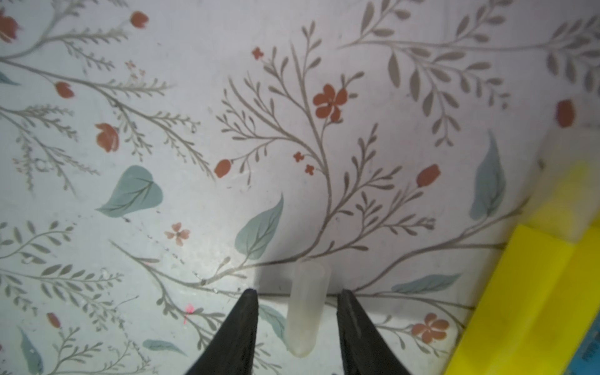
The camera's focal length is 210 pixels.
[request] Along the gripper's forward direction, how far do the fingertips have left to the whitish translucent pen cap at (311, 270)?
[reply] 0.6 cm
